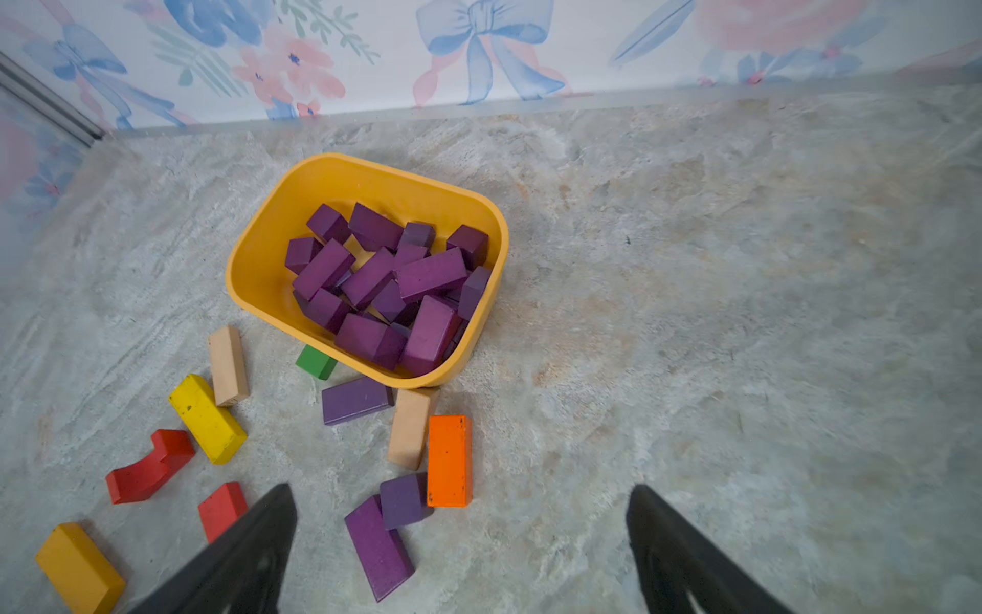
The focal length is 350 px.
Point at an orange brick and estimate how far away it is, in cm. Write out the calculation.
Location: (451, 491)
Opposite edges: (429, 462), (470, 461)
Size in pixels = sqrt((470 - 429)^2 + (462 - 461)^2) = 41 px
Actual size: about 3.1 cm
Depth = focal length * actual size / size in pixels = 350 * 3.1 / 41 = 26.5 cm
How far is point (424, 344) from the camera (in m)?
0.277
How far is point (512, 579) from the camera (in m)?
0.249
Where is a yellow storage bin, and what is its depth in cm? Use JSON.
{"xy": [335, 180], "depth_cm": 35.6}
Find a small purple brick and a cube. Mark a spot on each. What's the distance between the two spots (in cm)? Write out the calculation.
Small purple brick: at (380, 548), depth: about 26.1 cm
Cube: at (468, 237), depth: about 30.0 cm
Offset across the image: about 23.6 cm
Depth offset = 30.0 - 26.1 = 3.9 cm
Straight-line distance = sqrt(offset across the image^2 + depth offset^2) = sqrt(23.6^2 + 3.9^2) = 23.9 cm
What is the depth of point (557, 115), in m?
0.398
